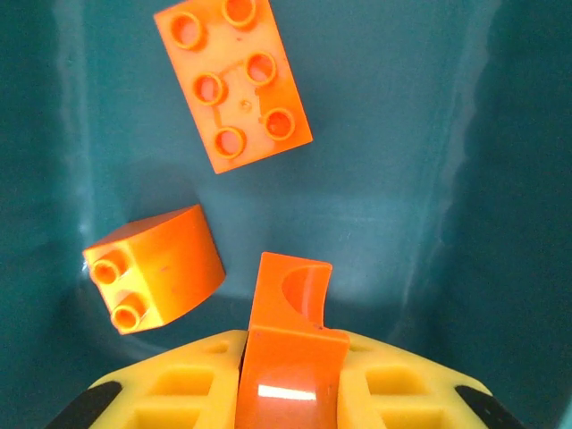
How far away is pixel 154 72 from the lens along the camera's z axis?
12.0 cm

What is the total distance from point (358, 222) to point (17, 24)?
122 millimetres

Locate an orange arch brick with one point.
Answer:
[288, 299]

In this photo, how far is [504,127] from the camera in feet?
0.342

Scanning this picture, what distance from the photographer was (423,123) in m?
0.118

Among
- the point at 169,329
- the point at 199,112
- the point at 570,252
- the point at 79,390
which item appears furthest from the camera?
the point at 169,329

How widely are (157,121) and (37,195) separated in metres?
0.047

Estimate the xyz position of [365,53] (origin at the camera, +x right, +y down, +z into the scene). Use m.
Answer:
(0.027, -0.053, 0.113)

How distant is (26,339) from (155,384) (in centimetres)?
8.5

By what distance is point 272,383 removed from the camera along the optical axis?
6.6cm

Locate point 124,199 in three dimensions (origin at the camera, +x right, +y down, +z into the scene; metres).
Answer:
(-0.060, -0.006, 0.133)

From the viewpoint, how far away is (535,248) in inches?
3.55

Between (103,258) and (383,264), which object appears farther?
(383,264)

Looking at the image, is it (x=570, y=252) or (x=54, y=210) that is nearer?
(x=570, y=252)

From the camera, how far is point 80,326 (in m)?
0.138

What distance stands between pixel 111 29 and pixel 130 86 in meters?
0.018

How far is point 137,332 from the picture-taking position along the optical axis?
0.148 m

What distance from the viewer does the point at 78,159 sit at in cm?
12.7
